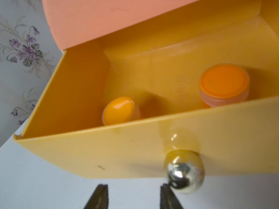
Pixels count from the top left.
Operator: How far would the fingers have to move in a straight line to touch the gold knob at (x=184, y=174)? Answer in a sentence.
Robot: The distance separating the gold knob at (x=184, y=174) from the fingertips is 3.2 cm.
